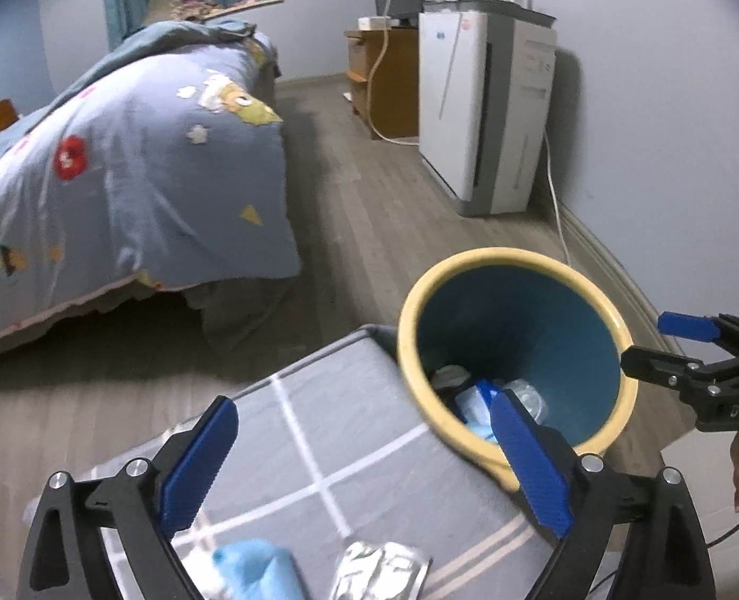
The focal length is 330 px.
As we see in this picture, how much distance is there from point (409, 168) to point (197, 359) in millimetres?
900

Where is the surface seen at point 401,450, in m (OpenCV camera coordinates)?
(0.027, 0.126, 0.253)

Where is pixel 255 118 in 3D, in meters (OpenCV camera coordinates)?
(-0.149, -0.240, 0.364)

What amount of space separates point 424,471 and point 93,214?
0.565m

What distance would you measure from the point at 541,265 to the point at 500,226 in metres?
0.537

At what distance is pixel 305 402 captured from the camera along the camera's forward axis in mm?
287

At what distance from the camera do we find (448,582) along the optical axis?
0.174 meters

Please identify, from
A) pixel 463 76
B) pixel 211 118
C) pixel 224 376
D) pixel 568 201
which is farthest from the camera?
pixel 568 201

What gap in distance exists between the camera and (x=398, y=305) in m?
0.667

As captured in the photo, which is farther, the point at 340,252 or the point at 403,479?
the point at 340,252

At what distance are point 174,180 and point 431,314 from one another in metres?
0.377

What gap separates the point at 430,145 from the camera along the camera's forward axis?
952mm

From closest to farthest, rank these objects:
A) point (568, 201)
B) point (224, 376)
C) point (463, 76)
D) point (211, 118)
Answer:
point (211, 118) < point (224, 376) < point (463, 76) < point (568, 201)

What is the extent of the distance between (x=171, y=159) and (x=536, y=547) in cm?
58.4

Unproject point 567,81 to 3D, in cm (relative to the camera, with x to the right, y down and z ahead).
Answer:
(50.9, -56.4, 58.5)

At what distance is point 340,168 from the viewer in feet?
3.606

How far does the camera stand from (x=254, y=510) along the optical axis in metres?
0.222

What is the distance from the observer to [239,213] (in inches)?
16.51

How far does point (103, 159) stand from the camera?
325 millimetres

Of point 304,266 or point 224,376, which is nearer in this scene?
point 224,376

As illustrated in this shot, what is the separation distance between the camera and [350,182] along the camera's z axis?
1.023 m

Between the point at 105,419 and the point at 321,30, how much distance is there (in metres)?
2.934

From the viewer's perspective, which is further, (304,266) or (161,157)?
(304,266)
